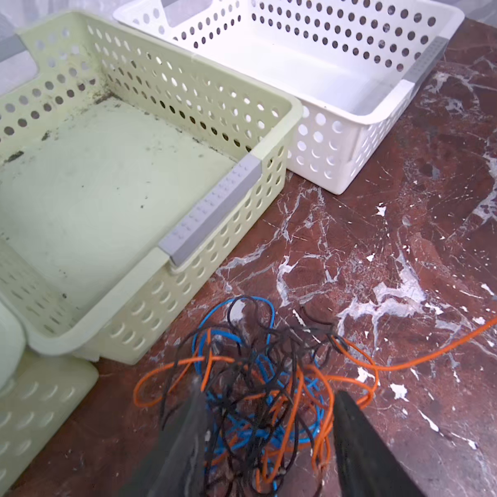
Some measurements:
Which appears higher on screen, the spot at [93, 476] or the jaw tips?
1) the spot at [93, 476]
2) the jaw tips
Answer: 2
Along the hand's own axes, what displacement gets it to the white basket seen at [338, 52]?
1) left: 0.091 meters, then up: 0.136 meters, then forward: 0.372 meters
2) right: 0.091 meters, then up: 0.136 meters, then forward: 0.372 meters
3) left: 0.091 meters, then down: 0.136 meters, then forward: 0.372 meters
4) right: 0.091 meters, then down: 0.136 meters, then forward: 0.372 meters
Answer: 2
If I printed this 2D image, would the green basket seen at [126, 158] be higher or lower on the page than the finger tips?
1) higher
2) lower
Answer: 1
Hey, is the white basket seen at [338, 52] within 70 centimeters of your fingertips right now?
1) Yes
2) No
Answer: 1
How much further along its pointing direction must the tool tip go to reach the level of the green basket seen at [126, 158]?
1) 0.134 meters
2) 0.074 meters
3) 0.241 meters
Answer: 3
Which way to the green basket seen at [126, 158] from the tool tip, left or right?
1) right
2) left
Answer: 2
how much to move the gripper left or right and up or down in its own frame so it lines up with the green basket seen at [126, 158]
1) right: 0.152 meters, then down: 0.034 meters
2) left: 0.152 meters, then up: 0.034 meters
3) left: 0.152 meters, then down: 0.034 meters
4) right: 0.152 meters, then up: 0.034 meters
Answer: 2
